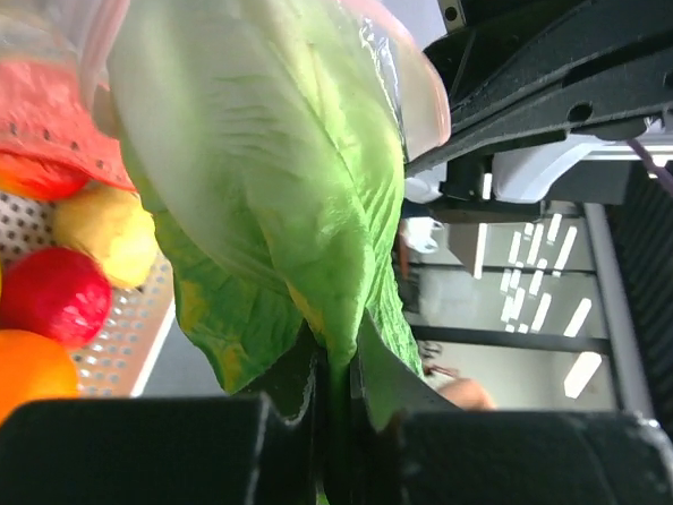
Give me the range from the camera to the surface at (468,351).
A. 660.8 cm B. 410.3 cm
B
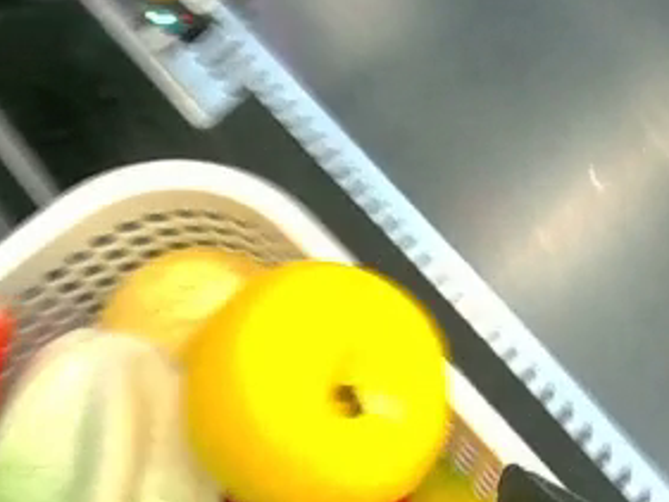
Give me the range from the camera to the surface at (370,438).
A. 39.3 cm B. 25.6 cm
B
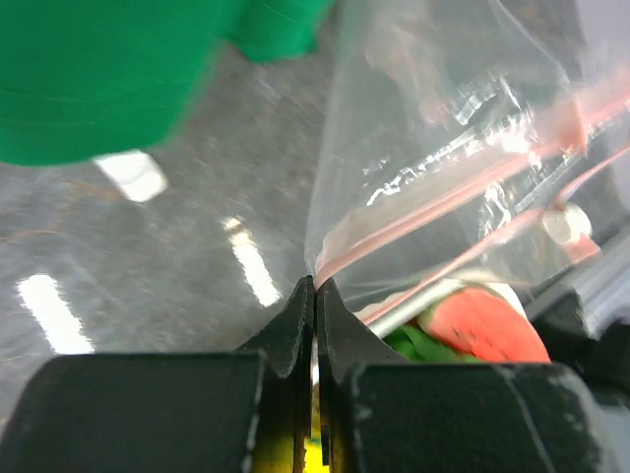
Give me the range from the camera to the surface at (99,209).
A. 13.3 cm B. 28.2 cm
B
